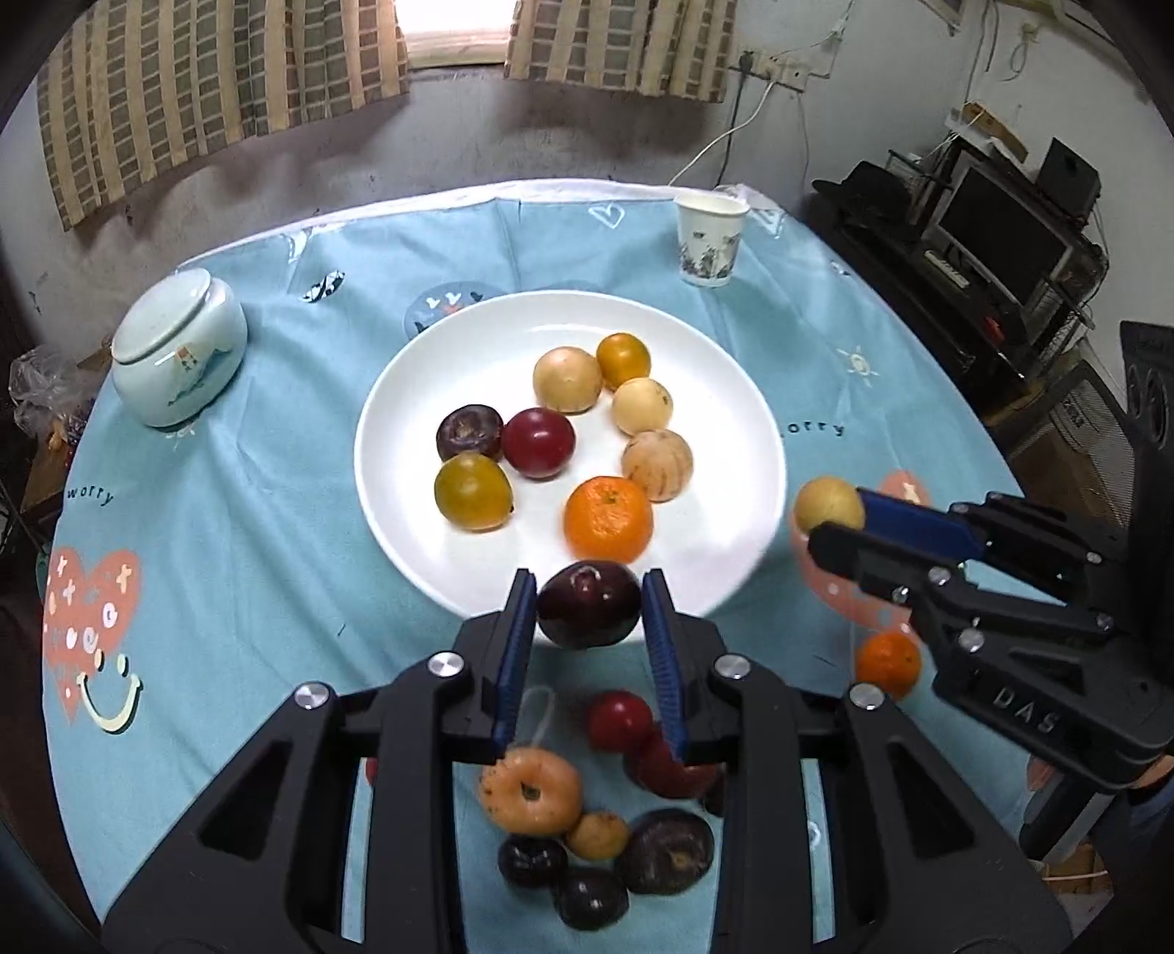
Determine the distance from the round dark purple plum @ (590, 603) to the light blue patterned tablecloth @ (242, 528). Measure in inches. It's about 9.2in.
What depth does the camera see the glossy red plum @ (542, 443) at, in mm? Maybe 238mm.
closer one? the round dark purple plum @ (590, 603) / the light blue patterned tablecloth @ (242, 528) Pretty sure it's the round dark purple plum.
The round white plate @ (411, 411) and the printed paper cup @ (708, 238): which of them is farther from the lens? The farther one is the printed paper cup.
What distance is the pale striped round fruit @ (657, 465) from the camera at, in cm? It's roughly 24.1cm from the lens.
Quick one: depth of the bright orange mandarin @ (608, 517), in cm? About 21.3cm from the camera.
